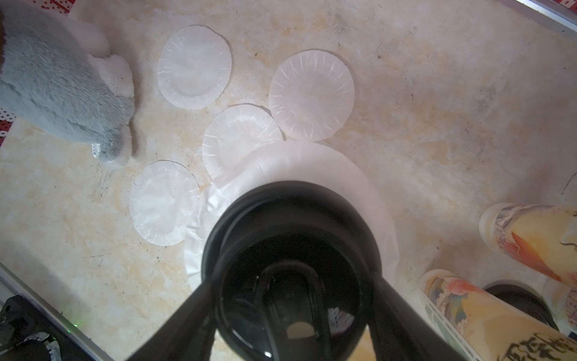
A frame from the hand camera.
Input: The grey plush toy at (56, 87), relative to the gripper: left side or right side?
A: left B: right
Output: A
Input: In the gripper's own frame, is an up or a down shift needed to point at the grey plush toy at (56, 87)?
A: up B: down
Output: A
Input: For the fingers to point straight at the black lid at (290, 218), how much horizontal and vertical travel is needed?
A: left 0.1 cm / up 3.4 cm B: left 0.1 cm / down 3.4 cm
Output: A
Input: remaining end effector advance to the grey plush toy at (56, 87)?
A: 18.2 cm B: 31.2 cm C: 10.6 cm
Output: A
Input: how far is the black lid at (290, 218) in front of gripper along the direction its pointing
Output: 0.8 cm
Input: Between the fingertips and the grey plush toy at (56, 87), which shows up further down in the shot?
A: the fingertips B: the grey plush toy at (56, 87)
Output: A
